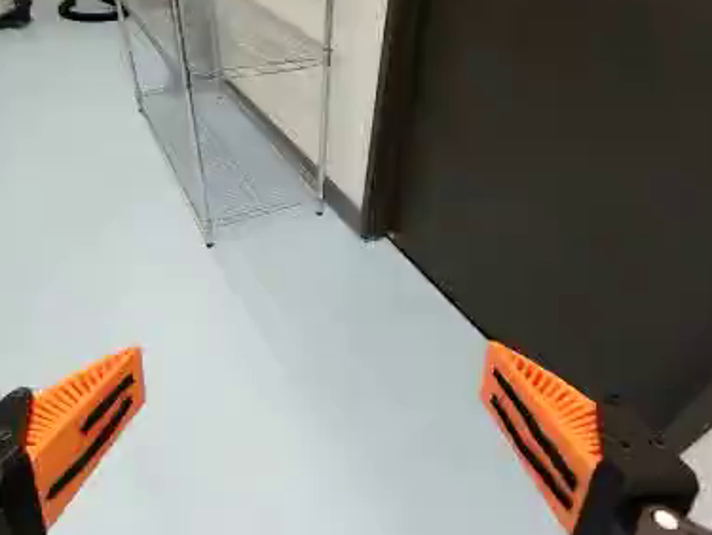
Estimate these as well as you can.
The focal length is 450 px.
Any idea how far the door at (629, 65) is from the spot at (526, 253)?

40.1 cm

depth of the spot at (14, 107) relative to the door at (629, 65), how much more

134.4 cm

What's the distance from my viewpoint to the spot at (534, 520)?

89.3 cm

